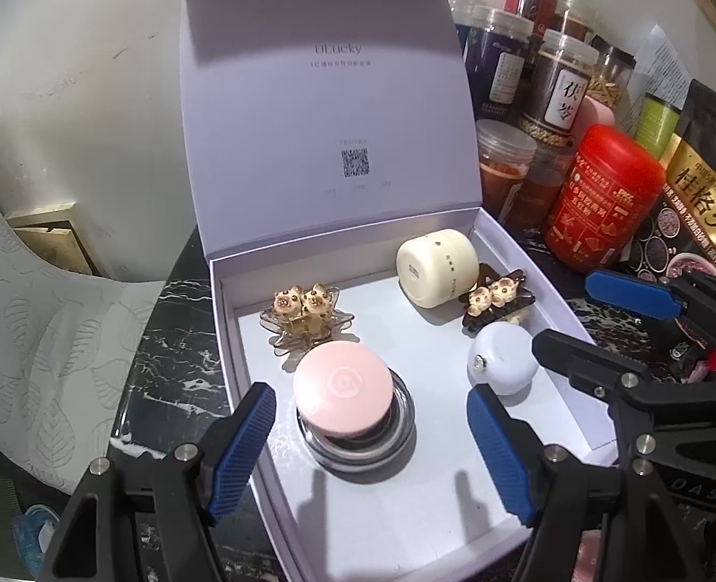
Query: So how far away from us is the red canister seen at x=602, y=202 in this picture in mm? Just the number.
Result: 239
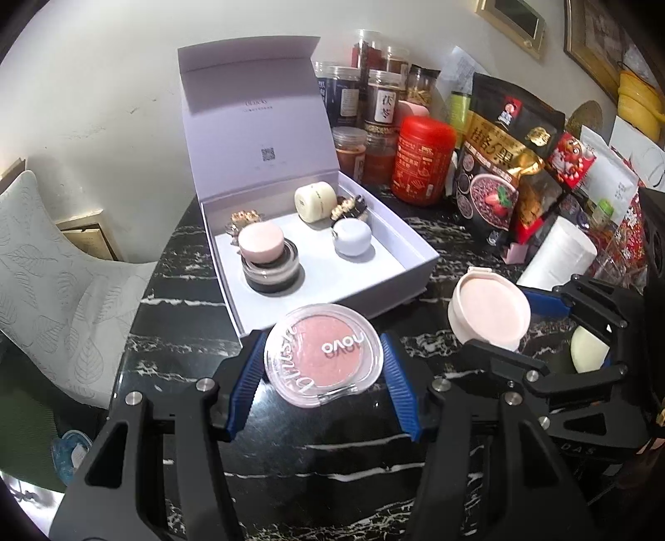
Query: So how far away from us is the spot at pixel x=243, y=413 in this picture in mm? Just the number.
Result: 77
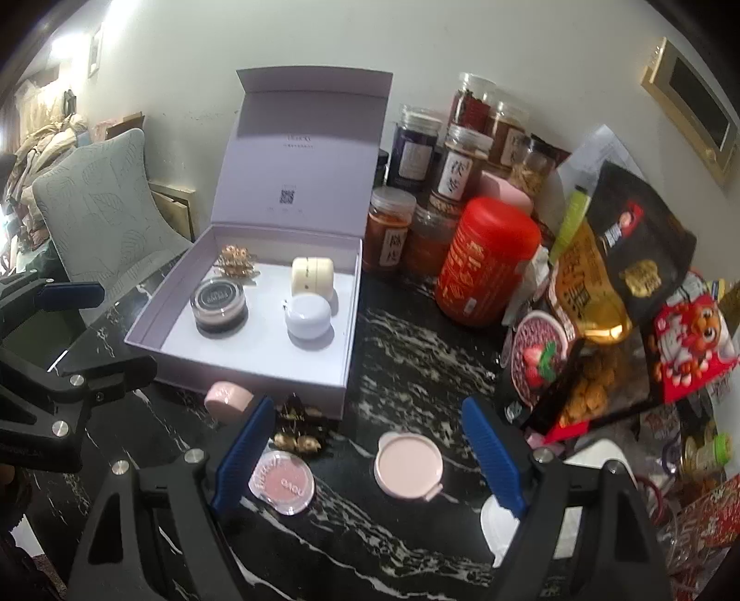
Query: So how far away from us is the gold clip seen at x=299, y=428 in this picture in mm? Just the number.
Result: 209
